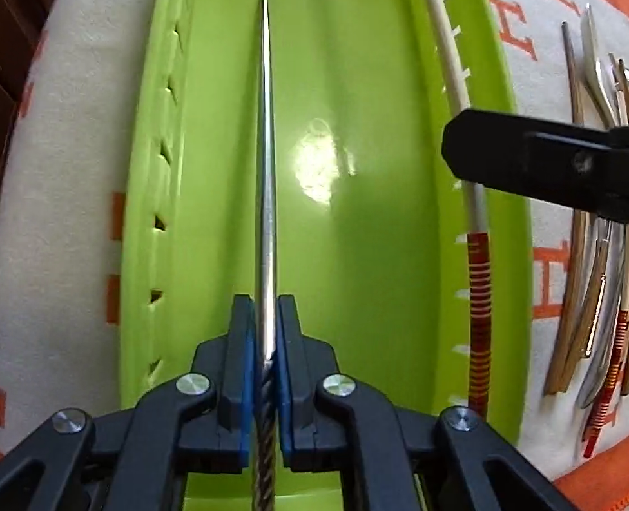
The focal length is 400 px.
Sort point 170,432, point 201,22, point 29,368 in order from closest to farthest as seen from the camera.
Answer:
point 170,432
point 29,368
point 201,22

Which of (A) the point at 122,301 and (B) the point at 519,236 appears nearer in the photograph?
(A) the point at 122,301

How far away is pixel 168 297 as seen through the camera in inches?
4.71

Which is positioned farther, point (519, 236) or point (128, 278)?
point (519, 236)

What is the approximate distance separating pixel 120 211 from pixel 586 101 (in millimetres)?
281

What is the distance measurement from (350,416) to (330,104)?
0.116 m

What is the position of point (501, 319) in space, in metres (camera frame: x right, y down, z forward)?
(0.064, 0.023, 0.123)

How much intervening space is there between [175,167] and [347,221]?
0.064m

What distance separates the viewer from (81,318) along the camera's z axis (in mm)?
118

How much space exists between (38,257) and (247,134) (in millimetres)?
88

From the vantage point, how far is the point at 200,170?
130mm

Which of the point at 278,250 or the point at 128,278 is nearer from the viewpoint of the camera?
the point at 128,278

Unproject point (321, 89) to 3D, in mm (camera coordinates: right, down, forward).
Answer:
(4, -64, 146)

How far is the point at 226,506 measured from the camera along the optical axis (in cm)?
12.4

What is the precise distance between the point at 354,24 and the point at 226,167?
0.089 m

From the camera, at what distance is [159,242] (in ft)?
0.344

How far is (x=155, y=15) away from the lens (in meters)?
0.086

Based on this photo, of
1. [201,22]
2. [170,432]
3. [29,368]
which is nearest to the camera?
[170,432]

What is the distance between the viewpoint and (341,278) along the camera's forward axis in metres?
0.144

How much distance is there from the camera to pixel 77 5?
4.66 inches

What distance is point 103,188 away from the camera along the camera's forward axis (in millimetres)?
122

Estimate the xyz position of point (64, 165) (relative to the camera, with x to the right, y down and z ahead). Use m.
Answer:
(-0.088, -0.031, 0.118)

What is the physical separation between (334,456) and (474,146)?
0.249 ft
